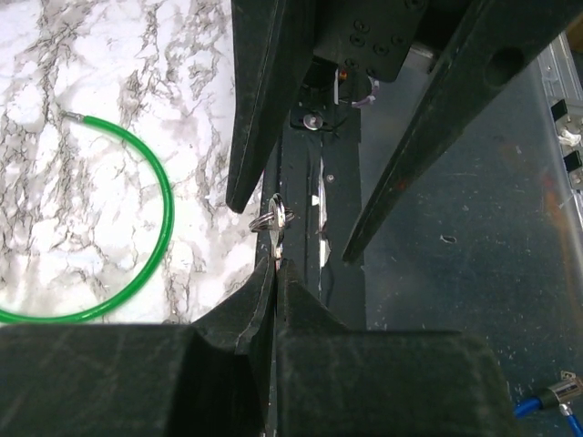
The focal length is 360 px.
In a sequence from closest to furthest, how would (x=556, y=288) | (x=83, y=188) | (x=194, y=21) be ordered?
(x=83, y=188)
(x=556, y=288)
(x=194, y=21)

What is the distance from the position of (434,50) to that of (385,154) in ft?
1.447

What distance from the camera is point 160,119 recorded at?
0.515 meters

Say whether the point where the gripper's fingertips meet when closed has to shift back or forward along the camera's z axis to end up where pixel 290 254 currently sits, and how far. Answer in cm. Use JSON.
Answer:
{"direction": "forward", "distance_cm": 33.2}

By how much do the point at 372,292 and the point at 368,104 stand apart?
0.313m

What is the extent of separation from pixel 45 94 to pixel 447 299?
2.083ft

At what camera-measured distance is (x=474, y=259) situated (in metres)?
0.527

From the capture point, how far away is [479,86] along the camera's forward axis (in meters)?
0.092

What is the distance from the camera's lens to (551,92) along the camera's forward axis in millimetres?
682

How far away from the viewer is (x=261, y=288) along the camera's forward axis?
0.353ft

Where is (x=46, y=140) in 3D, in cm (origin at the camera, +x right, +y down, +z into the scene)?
(-33.3, -11.0, 47.4)

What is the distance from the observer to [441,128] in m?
0.100

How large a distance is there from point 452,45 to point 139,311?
1.401 ft

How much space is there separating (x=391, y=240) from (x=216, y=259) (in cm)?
24.7

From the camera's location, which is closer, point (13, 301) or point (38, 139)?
point (13, 301)

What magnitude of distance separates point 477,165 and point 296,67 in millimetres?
555

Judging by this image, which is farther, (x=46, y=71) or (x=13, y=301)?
(x=46, y=71)

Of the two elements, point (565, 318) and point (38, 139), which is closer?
point (38, 139)

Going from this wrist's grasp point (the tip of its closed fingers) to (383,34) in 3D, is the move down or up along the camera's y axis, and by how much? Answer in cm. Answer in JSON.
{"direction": "up", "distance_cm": 8.7}

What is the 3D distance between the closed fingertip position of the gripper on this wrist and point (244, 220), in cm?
34.2

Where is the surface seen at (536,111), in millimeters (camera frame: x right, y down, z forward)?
(453, -208, 660)

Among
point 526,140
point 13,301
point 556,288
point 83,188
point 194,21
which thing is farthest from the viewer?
point 526,140

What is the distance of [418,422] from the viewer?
0.028 metres

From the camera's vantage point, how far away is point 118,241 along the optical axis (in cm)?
44.6

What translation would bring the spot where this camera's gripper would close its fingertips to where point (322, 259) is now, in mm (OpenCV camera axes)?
(44, 31, 336)

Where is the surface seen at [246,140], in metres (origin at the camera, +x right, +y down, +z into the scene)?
(-0.016, -0.028, 0.121)

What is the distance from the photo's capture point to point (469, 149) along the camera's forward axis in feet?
1.967
